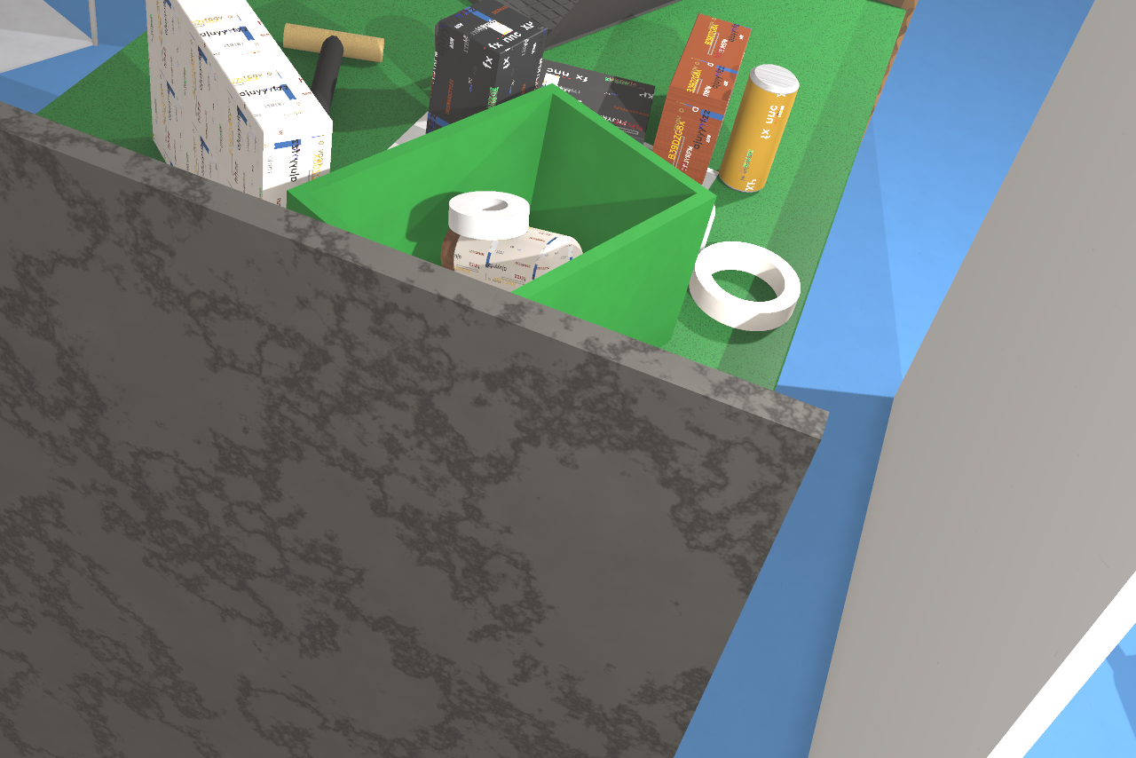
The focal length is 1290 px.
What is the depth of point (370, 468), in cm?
71.1
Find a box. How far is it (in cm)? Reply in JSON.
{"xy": [700, 95], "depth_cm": 134.2}
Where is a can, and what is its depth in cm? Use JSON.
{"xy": [758, 128], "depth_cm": 135.5}
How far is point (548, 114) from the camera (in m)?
1.189
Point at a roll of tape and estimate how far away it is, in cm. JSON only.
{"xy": [737, 307], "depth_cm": 123.7}
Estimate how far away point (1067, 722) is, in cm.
183.9
